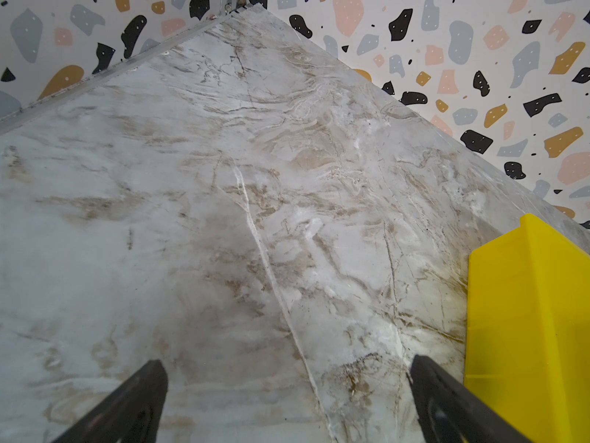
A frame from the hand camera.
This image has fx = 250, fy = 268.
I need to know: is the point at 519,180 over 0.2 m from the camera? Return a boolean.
true
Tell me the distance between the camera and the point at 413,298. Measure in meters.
0.257 m, roughly.
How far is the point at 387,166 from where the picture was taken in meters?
The camera is 0.358 m from the point at 387,166.
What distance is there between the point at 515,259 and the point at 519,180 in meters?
Roughly 0.383 m.
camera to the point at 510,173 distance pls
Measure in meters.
That's 0.525 m.
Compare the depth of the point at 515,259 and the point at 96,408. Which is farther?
the point at 515,259
